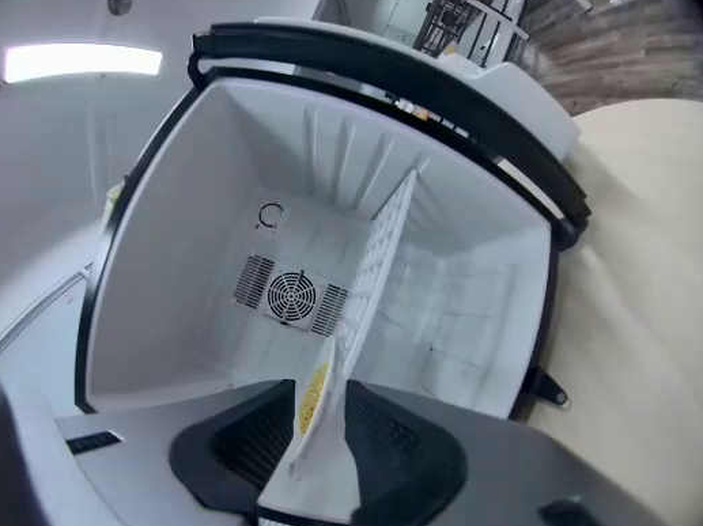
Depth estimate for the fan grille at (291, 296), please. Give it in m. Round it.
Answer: 0.35 m from the camera.
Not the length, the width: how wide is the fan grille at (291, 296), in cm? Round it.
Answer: I'd estimate 8 cm.
